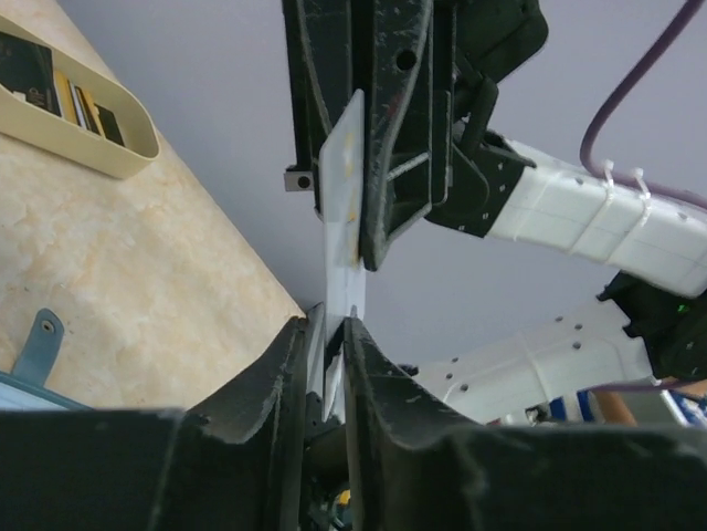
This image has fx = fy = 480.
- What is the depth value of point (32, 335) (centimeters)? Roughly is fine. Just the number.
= 29
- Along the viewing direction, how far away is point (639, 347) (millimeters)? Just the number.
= 400
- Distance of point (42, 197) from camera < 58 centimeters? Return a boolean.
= true
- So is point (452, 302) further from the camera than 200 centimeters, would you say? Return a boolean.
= false
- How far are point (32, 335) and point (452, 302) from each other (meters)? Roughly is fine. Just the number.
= 0.61
